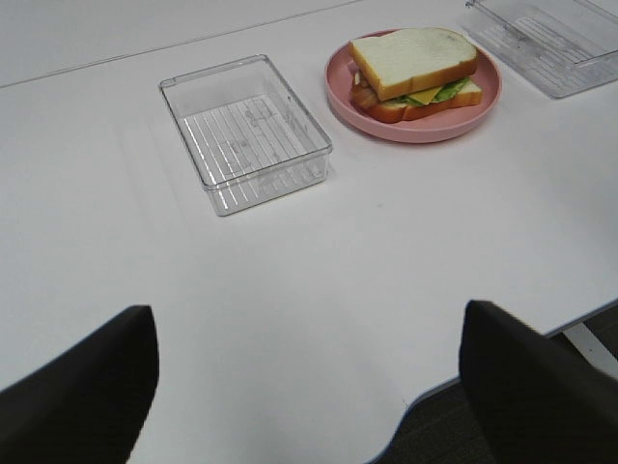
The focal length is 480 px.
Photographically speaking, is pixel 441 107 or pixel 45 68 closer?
pixel 441 107

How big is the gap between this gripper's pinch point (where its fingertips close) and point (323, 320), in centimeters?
28.4

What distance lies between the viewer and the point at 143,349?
4.31 inches

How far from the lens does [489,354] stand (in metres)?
0.105

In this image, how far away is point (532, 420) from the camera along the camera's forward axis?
0.290 ft

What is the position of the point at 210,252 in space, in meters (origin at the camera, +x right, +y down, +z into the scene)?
(-0.091, 0.039, 0.447)

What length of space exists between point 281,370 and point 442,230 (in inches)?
7.96

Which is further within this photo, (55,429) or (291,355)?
(291,355)

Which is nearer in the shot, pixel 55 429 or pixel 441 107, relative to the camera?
pixel 55 429

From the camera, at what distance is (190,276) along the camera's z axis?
43.0cm

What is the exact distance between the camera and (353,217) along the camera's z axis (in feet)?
1.543

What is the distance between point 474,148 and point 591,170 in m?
0.118

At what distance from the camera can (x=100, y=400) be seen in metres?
0.090

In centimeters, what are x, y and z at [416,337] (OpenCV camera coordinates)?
(8.8, 10.2, 38.5)

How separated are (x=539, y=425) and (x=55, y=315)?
41.4 centimetres

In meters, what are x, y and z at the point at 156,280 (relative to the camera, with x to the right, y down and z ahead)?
(-0.135, 0.062, 0.428)

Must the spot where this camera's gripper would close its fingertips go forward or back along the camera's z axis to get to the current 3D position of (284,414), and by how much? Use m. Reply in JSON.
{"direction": "forward", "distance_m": 0.229}

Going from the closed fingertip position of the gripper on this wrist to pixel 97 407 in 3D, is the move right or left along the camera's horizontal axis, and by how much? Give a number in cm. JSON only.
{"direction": "left", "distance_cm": 3.9}

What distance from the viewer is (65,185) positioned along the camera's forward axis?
1.676 ft

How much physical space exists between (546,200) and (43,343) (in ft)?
1.559

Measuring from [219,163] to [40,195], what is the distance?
187 millimetres

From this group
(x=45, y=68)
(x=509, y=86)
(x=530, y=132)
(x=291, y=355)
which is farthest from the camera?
(x=45, y=68)

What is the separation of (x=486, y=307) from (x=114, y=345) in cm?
8.2

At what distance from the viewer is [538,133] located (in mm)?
544

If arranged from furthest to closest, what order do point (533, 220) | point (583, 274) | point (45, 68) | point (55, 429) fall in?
1. point (45, 68)
2. point (533, 220)
3. point (583, 274)
4. point (55, 429)

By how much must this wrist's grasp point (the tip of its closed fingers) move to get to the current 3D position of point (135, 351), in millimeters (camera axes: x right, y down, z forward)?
(-37, -1, -16)

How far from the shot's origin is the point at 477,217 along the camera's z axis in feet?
1.531
